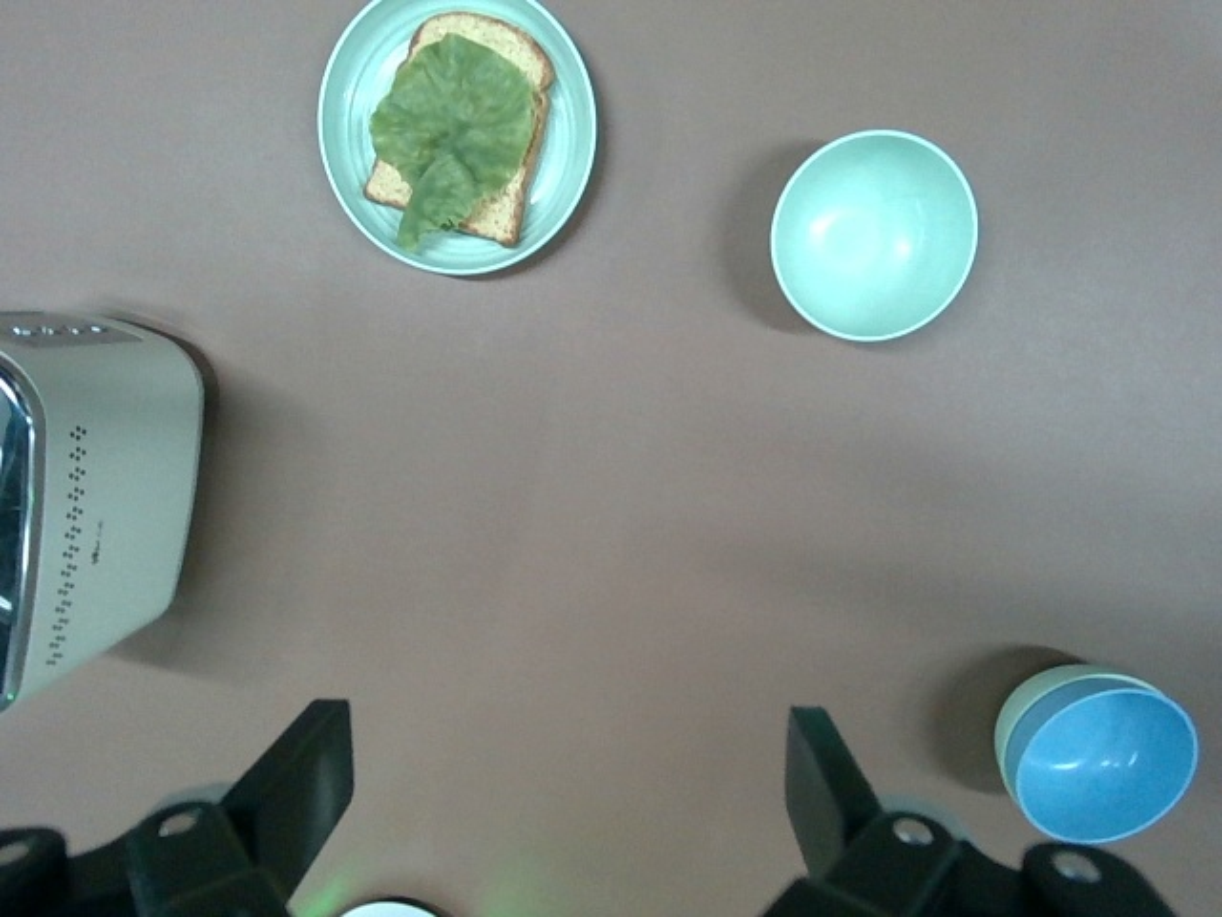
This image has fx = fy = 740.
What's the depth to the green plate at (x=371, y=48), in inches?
20.6in
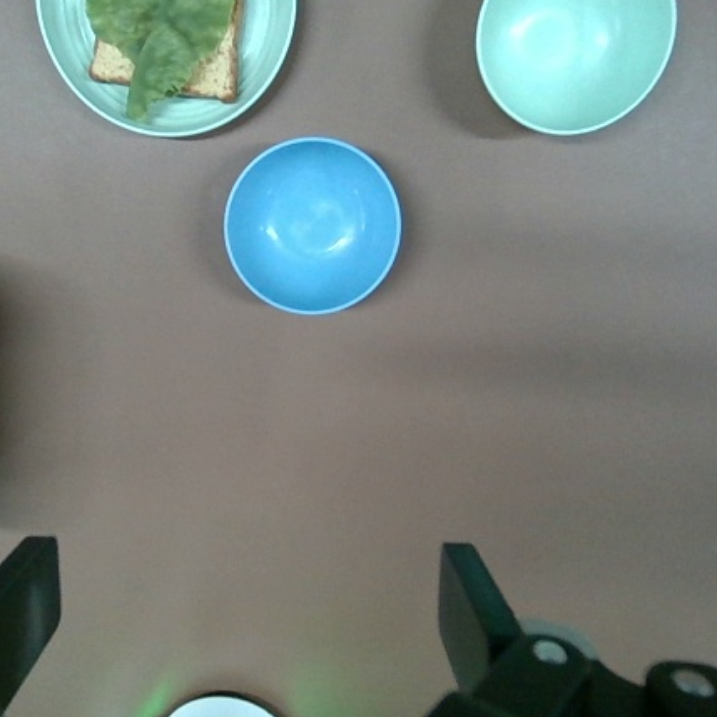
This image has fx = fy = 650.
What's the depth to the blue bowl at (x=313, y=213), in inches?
21.2in
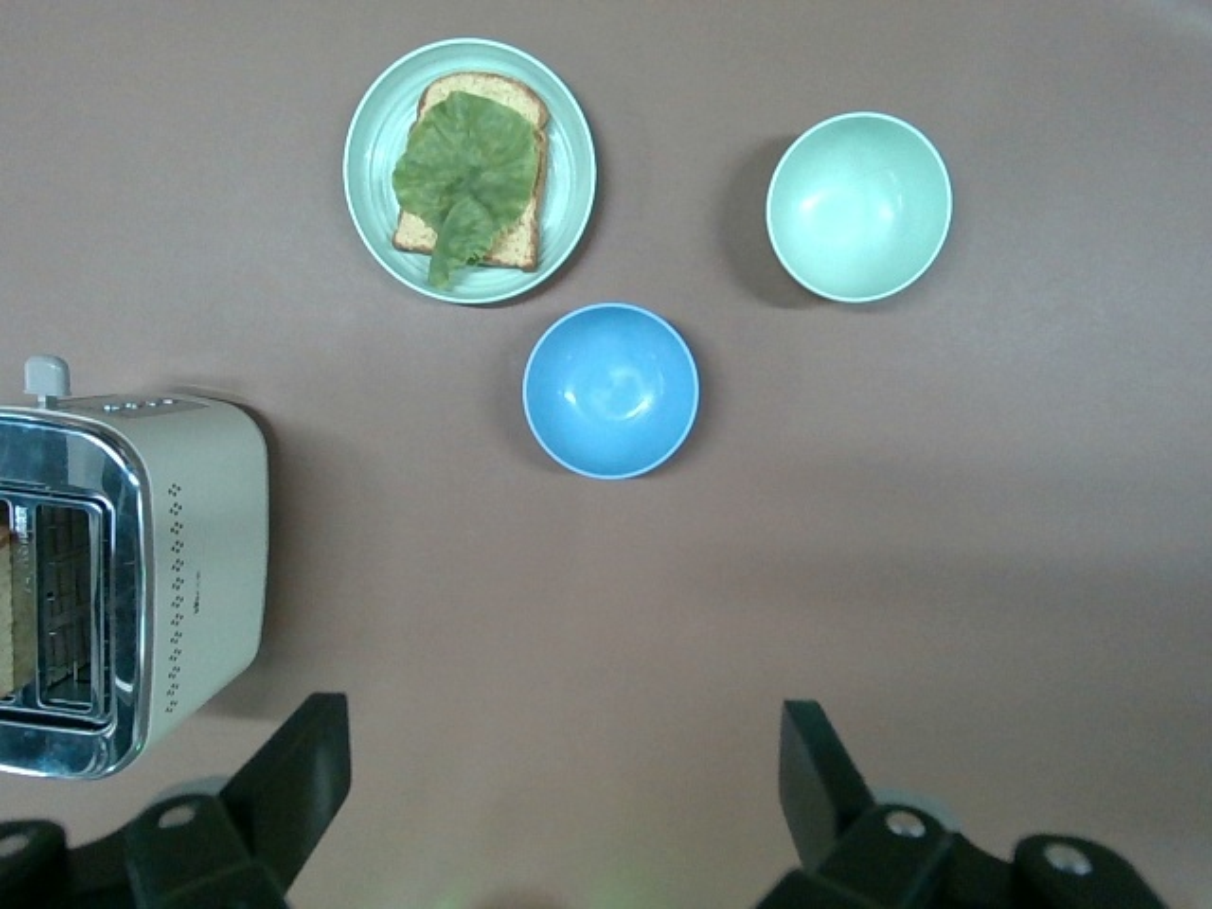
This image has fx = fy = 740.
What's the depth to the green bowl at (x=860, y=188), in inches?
22.6in
